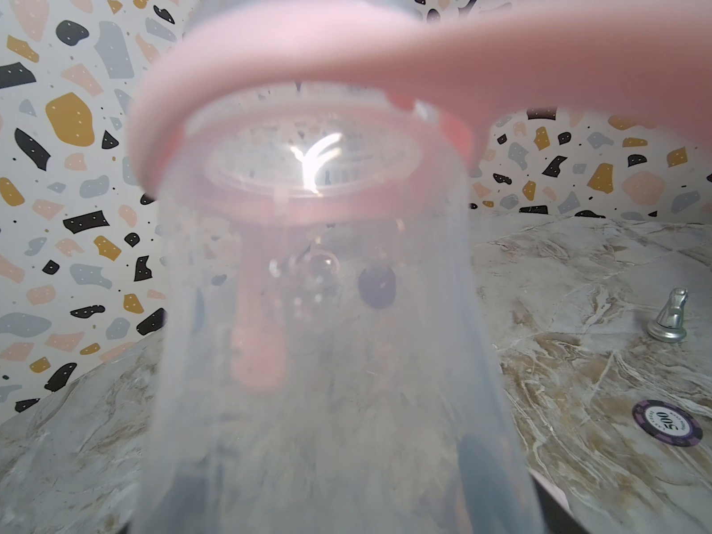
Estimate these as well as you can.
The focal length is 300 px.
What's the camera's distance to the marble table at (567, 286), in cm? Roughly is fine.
approx. 44 cm
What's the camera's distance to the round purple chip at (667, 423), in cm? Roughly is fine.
approx. 27 cm
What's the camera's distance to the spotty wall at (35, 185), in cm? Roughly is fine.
approx. 40 cm
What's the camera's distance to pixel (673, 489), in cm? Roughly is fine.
approx. 23 cm
